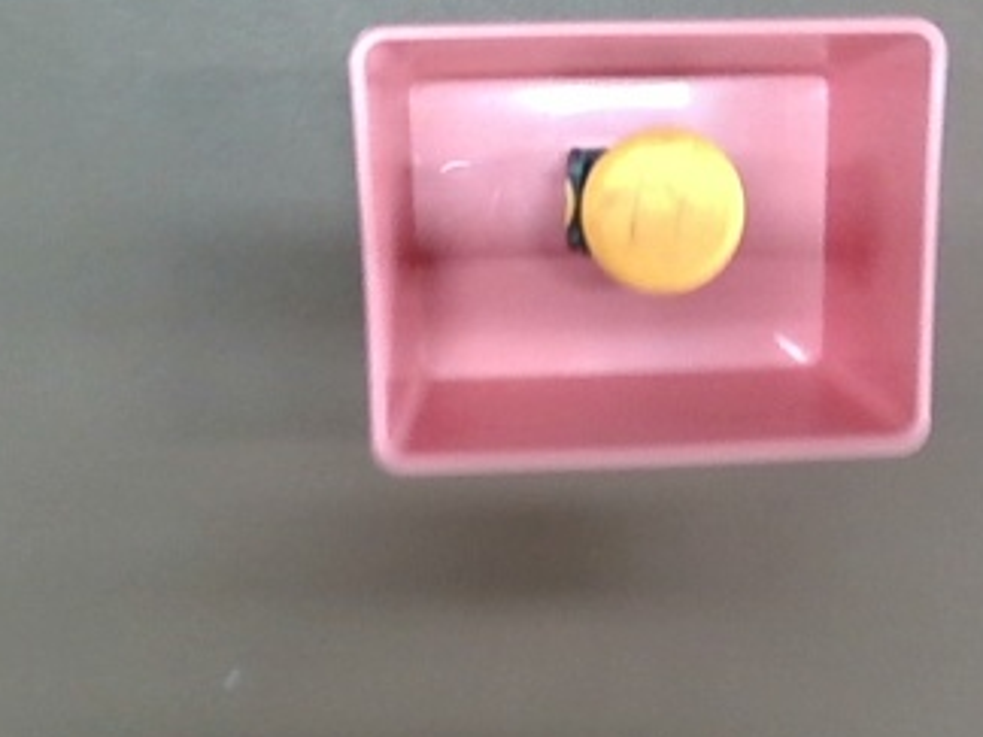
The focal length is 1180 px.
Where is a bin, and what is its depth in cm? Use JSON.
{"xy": [890, 244], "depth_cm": 32.3}
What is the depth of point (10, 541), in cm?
36.5
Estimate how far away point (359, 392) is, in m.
0.365
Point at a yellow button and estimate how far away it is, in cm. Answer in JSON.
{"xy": [662, 210], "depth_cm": 27.5}
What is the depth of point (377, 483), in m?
0.371
